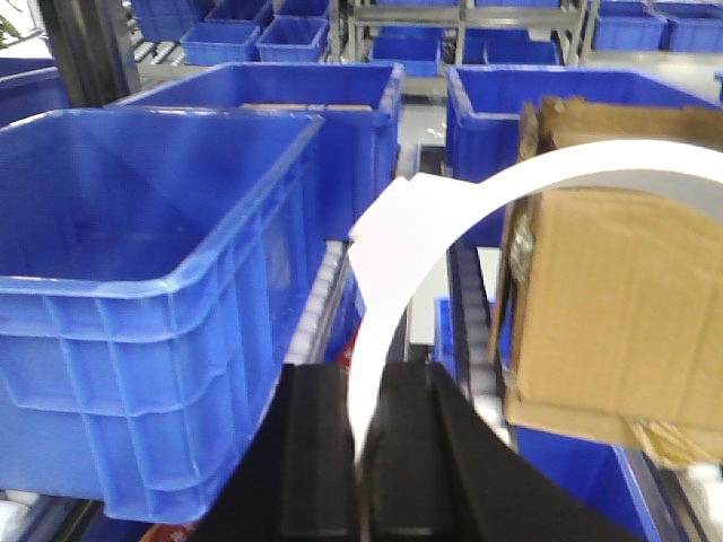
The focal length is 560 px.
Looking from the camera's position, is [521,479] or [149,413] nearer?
[521,479]

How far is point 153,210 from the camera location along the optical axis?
2.291 feet

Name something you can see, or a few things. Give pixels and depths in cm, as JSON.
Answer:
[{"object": "cardboard box", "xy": [610, 306], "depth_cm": 36.9}, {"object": "large blue bin", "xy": [159, 260], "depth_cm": 66.0}]

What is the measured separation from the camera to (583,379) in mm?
393

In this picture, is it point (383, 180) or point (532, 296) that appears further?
point (383, 180)

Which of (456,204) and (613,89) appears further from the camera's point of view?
(613,89)

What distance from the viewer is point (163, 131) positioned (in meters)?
0.651

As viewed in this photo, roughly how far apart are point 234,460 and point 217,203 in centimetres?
38.0

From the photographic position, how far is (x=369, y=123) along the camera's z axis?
25.90 inches

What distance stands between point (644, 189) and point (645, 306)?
275mm

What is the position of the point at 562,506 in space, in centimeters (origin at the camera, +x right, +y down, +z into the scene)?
(2.4, 3.2, 7.1)

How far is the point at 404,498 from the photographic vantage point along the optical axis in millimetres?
80

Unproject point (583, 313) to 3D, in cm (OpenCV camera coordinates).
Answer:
(14.1, 4.1, 37.5)

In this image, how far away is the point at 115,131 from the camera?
65.6cm

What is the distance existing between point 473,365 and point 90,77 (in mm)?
758

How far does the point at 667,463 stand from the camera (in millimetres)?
405

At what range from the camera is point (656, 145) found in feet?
0.361
